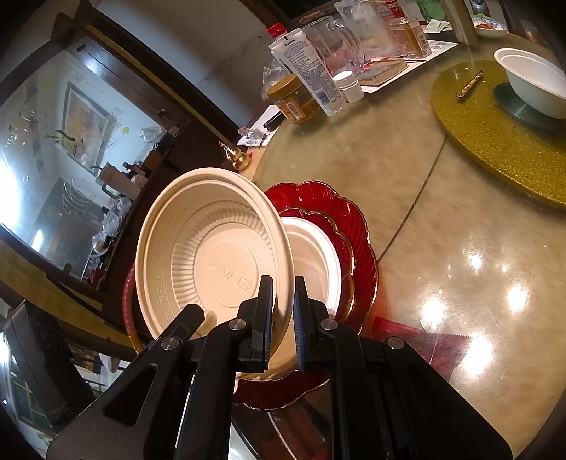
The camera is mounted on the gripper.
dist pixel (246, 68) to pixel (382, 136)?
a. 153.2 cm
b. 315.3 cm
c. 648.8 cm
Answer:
a
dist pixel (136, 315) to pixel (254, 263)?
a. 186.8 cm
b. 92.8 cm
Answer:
b
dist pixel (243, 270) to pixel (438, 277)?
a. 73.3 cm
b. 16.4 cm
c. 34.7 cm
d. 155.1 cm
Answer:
b
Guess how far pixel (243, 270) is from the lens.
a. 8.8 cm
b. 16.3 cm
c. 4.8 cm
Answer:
b
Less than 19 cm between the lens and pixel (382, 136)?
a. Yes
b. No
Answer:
b
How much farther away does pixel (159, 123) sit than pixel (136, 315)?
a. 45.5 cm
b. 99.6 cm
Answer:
a
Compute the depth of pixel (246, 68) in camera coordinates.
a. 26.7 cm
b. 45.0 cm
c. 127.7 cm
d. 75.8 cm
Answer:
c
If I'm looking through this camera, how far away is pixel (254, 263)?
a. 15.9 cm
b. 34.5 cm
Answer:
a
